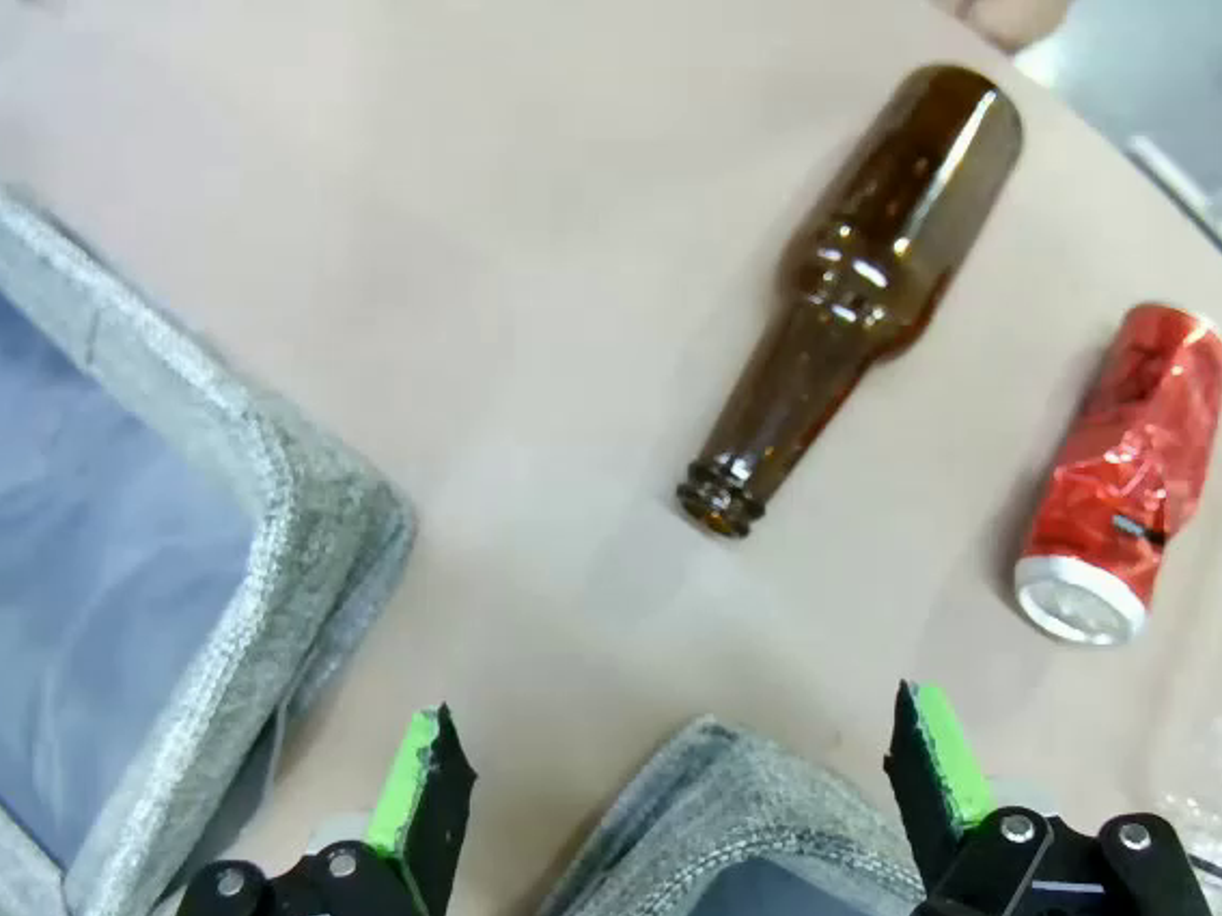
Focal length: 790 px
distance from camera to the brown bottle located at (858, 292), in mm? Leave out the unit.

226

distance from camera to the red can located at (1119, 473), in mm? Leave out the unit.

233

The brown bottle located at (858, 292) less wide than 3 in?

Yes

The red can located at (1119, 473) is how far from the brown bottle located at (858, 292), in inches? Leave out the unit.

4.3

